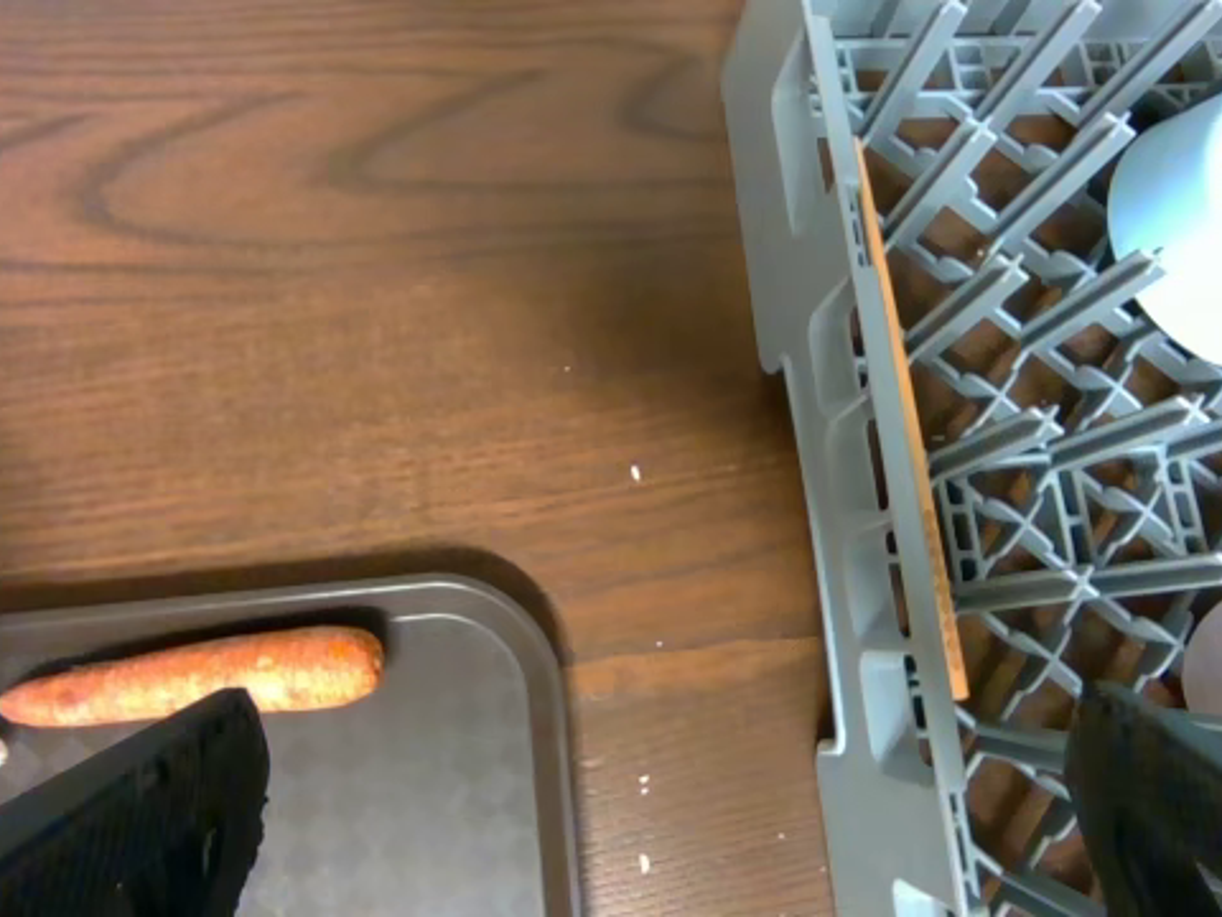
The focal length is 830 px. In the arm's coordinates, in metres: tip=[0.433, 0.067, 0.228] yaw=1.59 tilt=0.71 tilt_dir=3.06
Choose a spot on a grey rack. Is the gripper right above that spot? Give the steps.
Grey rack: pixel (1154, 480)
Where the gripper would land: (596, 709)
Gap right in the image ≈ 0.232 m
Gap up in the image ≈ 0.094 m
Image right, in the arm's axes = (cos(yaw), sin(yaw)) = (cos(1.59), sin(1.59)) = (-0.019, 1.000)
Image up, in the arm's axes = (-sin(yaw), cos(yaw)) = (-1.000, -0.019)
Move = gap right · image right + gap up · image up = 0.232 · (-0.019, 1.000) + 0.094 · (-1.000, -0.019) = (-0.098, 0.230) m
Goal = tip + move = (0.433, 0.067) + (-0.098, 0.230) = (0.335, 0.297) m
Length of the move = √((-0.098)² + 0.230²) = 0.250 m
Lined up (within 0.02 m)? 0.250 ≥ 0.02, so no
